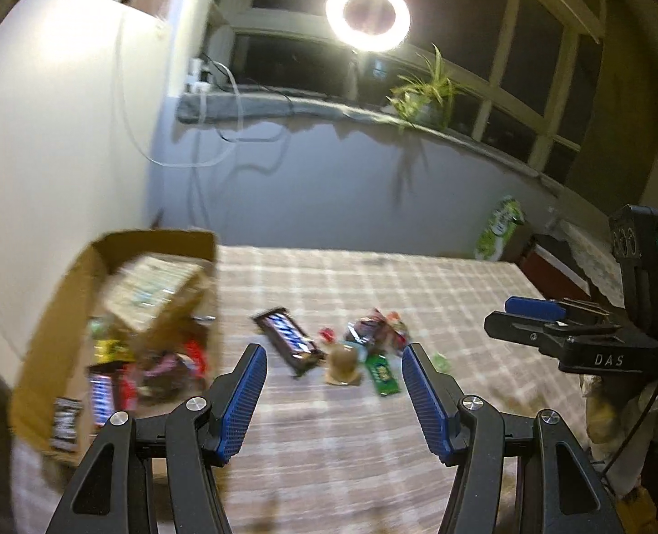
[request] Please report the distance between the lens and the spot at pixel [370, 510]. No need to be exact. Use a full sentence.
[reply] The distance between the lens and the spot at pixel [370, 510] is 15 cm.
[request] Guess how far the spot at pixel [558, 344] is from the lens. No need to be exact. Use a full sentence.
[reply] The image puts the spot at pixel [558, 344] at a depth of 11 cm.
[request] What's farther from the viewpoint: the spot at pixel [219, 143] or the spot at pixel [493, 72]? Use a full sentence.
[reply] Of the spot at pixel [219, 143] and the spot at pixel [493, 72], the camera is farther from the spot at pixel [493, 72].
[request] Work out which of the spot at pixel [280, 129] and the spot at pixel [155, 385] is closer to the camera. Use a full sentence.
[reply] In this photo, of the spot at pixel [280, 129] and the spot at pixel [155, 385], the one closer to the camera is the spot at pixel [155, 385].
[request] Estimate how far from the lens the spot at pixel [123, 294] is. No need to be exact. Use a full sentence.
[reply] The spot at pixel [123, 294] is at a depth of 21 cm.
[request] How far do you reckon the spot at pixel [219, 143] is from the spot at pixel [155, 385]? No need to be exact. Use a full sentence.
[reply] The distance of the spot at pixel [219, 143] from the spot at pixel [155, 385] is about 63 cm.
